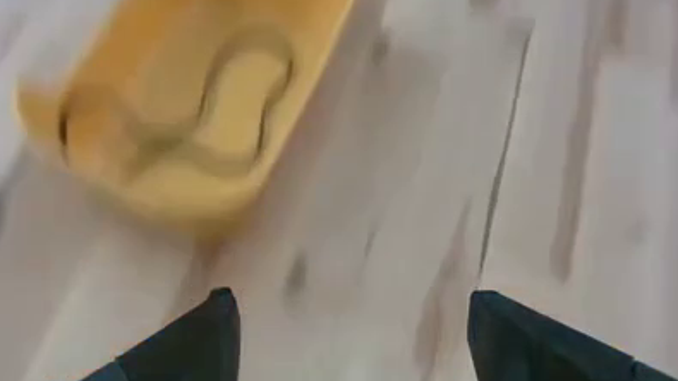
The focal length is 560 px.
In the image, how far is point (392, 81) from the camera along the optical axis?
31.2cm

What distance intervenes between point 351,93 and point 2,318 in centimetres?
19.9

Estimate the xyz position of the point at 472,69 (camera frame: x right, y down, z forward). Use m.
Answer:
(0.075, -0.069, 0.325)

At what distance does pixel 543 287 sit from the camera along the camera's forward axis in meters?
0.274

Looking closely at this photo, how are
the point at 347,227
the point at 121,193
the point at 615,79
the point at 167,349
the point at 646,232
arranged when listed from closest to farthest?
the point at 167,349, the point at 121,193, the point at 347,227, the point at 646,232, the point at 615,79

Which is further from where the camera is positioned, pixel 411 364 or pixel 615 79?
pixel 615 79

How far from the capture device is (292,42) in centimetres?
30.7

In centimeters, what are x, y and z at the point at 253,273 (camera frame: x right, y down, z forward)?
(-4.0, 3.8, 25.2)

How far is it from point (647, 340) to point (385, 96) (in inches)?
6.99

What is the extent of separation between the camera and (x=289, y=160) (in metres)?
0.280

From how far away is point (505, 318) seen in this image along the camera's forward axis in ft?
0.301

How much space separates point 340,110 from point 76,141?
13.2 cm

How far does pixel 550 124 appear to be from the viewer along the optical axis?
31.7 centimetres

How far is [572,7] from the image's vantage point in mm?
360

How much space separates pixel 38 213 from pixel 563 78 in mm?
292

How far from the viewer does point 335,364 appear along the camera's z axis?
24.0cm

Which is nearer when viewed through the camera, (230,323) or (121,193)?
(230,323)

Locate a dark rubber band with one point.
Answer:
(215,69)
